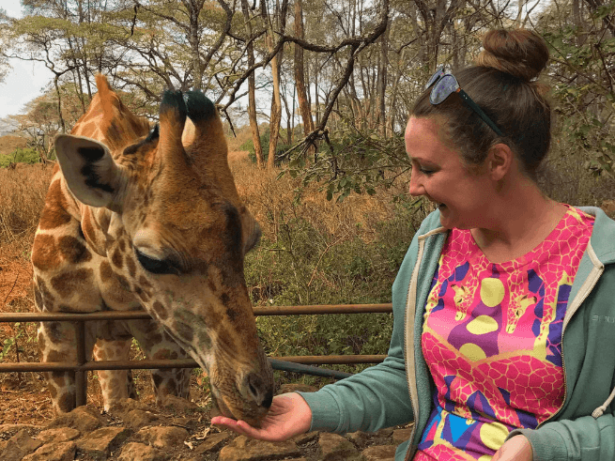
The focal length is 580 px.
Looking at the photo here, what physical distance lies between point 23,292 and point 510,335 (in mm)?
7084

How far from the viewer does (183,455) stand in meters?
2.95

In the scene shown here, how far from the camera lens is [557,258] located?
145 cm

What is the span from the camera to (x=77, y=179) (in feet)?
7.17

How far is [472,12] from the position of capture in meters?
5.39

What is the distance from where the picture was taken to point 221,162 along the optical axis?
2.31 metres

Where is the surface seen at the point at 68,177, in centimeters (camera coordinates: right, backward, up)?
(-88, -214, 19)

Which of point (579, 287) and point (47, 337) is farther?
point (47, 337)

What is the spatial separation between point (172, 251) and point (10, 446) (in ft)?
5.52

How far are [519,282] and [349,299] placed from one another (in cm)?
416

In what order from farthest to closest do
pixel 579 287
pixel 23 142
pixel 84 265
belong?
pixel 23 142 → pixel 84 265 → pixel 579 287

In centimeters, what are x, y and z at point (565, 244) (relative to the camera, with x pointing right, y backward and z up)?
(65, -146, -4)

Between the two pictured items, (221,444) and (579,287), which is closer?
(579,287)

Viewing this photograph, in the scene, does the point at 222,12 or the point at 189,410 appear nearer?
the point at 189,410

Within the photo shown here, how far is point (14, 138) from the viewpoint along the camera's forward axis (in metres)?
52.0

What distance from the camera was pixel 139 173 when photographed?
2.32 meters

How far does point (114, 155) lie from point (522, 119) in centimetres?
174

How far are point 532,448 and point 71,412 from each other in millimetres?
2681

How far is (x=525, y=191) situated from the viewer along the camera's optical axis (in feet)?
5.04

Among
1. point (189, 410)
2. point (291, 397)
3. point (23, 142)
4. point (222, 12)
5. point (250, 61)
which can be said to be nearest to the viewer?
point (291, 397)

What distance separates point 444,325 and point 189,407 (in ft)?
7.53

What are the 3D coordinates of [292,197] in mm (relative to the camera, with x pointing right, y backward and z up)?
(-243, -9384, 530)

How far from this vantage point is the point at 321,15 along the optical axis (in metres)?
29.6
